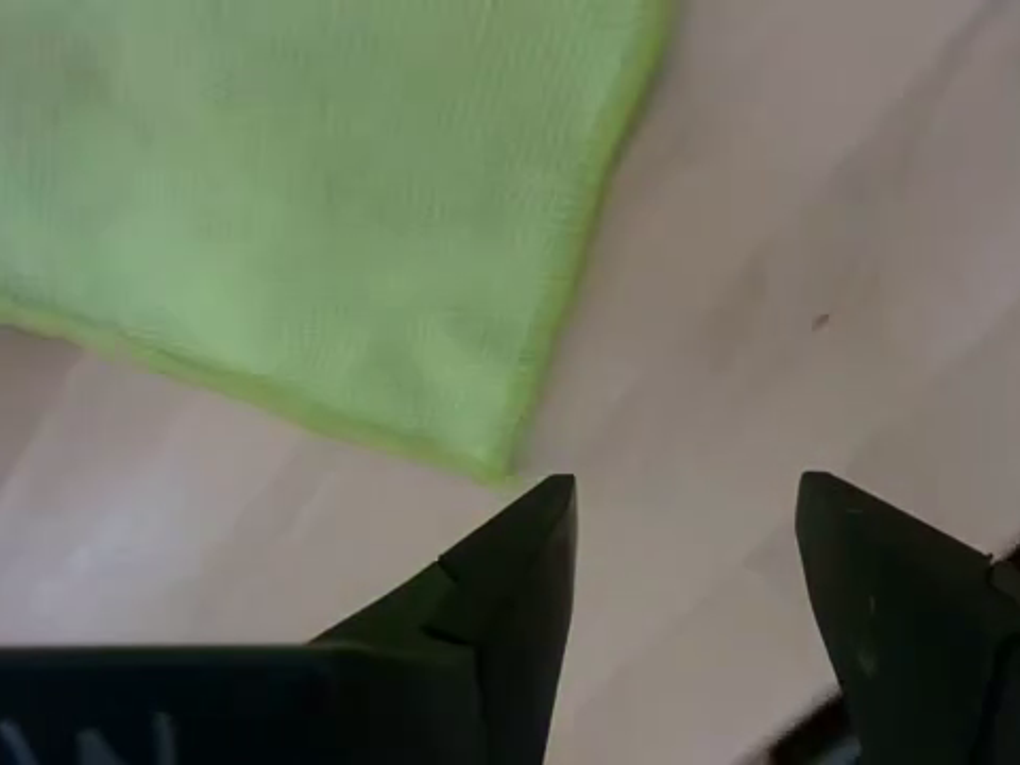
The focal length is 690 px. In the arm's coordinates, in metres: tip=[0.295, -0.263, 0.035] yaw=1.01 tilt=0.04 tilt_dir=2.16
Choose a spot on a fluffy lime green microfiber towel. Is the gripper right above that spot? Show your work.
Fluffy lime green microfiber towel: pixel (264, 190)
Spot straight below the gripper: (658, 419)
Error right in the image ≈ -0.077 m
Error up in the image ≈ 0.048 m
Image right, in the arm's axes = (cos(yaw), sin(yaw)) = (cos(1.01), sin(1.01)) = (0.532, 0.847)
Image up, in the arm's axes = (-sin(yaw), cos(yaw)) = (-0.847, 0.532)
Move = error right × image right + error up × image up = -0.077 × (0.532, 0.847) + 0.048 × (-0.847, 0.532) = (-0.082, -0.040) m
New position = tip + move = (0.295, -0.263) + (-0.082, -0.040) = (0.213, -0.303) m
Distance to move = √((-0.082)² + (-0.040)²) = 0.091 m
Lined up (within 0.02 m)? 0.091 ≥ 0.02, so no
